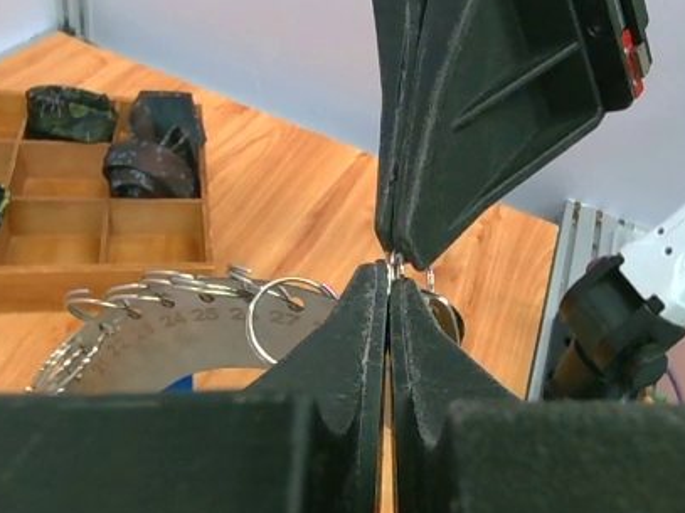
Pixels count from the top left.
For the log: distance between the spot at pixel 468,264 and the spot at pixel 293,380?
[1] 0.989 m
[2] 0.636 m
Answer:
2
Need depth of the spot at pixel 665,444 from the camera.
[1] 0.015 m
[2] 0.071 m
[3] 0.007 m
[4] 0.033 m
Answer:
4
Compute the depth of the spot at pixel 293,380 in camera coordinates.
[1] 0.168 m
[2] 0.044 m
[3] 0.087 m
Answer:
3
